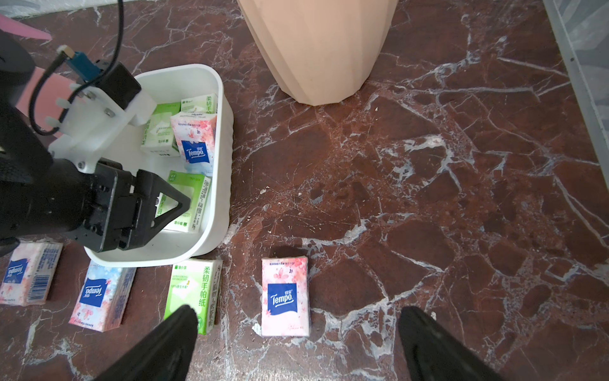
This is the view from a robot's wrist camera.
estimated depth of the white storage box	0.31 m.
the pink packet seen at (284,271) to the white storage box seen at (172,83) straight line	0.30 m.
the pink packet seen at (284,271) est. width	0.05 m.
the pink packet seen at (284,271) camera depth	0.24 m.
